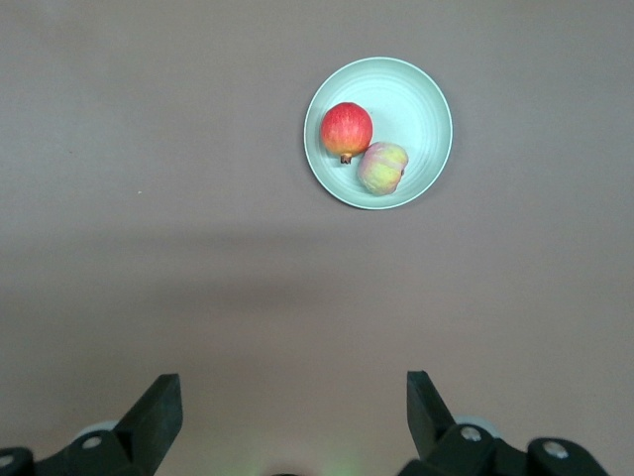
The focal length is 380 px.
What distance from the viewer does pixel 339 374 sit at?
66.8cm

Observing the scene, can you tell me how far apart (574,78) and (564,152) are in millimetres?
110

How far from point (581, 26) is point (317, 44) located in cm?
39.5

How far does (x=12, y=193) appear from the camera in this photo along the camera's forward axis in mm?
631

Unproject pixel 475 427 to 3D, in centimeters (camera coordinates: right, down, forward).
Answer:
(4.3, 5.2, 10.5)

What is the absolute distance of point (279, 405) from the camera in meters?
0.680

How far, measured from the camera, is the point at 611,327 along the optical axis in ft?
2.104

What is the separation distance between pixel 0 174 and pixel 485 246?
2.649 feet

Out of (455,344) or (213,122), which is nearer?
(213,122)

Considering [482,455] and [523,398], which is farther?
[523,398]

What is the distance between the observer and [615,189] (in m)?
0.605

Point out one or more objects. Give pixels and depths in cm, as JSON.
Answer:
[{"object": "green plate", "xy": [425, 104], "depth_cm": 58.6}]

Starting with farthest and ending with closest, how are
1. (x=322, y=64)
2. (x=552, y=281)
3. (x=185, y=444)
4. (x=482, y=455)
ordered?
(x=185, y=444) → (x=552, y=281) → (x=322, y=64) → (x=482, y=455)

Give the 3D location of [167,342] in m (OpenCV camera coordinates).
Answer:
(-0.264, 0.180, 0.666)

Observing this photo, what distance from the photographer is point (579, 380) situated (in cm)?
65.8

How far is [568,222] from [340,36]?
0.467 m

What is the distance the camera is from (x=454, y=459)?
0.307ft

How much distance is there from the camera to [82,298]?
2.158ft
